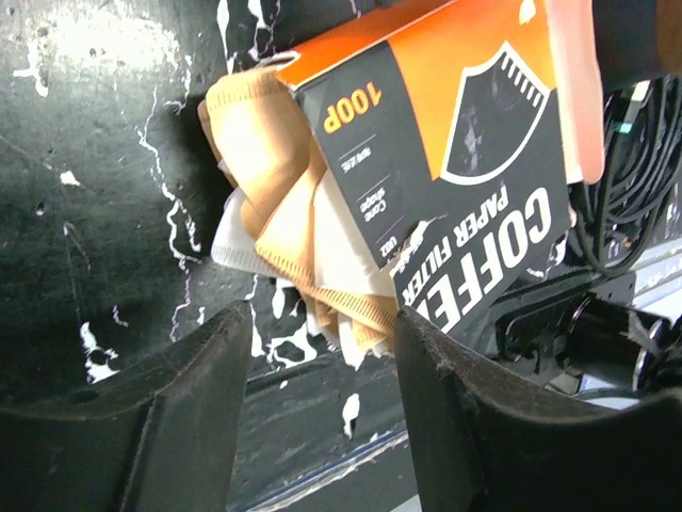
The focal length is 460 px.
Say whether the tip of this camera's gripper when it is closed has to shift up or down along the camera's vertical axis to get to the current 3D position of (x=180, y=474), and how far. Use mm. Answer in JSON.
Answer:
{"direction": "down", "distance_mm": 18}

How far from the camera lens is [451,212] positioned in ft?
0.628

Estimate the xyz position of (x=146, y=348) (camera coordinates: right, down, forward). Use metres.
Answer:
(-0.078, 0.037, 0.181)

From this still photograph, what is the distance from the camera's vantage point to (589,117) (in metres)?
0.235

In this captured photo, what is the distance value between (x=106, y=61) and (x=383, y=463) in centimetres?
25.5

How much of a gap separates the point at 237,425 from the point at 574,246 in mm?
329

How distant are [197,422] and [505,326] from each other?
281mm

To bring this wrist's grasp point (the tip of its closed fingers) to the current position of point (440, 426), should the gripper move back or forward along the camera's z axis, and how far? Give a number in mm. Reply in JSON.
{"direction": "back", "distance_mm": 60}

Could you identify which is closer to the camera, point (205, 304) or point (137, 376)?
point (137, 376)

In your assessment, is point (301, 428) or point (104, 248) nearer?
point (104, 248)

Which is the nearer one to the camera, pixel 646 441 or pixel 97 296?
pixel 646 441

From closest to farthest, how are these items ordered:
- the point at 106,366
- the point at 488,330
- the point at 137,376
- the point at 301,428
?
the point at 137,376 < the point at 106,366 < the point at 301,428 < the point at 488,330

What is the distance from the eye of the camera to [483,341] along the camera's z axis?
1.061 feet

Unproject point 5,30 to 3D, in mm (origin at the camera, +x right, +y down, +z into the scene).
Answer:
(-102, -68, 136)

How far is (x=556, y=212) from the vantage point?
24.3 cm

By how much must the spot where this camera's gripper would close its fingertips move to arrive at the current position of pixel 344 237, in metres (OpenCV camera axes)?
(0.008, -0.026, 0.014)

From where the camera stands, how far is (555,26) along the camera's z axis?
208 millimetres

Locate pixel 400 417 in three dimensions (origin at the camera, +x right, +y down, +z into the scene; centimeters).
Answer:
(3.7, 10.1, 28.7)

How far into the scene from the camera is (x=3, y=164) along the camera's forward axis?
5.59 inches

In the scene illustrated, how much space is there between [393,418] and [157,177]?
199 mm

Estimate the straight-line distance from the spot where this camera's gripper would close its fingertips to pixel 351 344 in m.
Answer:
0.044

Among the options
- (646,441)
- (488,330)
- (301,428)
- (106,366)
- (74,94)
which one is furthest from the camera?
(488,330)

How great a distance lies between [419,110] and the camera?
0.548ft

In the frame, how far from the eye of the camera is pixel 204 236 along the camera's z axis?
0.612 ft

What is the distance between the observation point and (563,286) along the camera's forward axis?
36.8 centimetres

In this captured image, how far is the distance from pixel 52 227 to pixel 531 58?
0.201m
